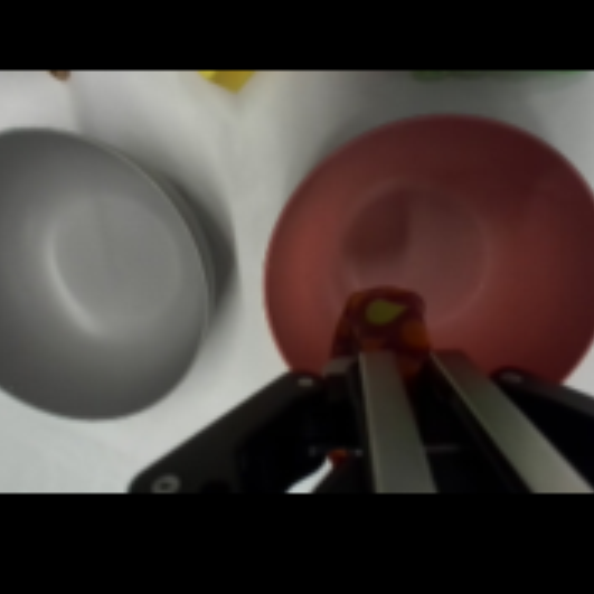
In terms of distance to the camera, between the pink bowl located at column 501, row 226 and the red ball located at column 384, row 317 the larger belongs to the pink bowl.
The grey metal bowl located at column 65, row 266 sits 29 centimeters from the camera.
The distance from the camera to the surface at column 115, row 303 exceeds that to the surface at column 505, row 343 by 5 centimeters.
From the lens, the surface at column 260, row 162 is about 25 centimeters away.
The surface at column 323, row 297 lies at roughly 26 centimeters from the camera.
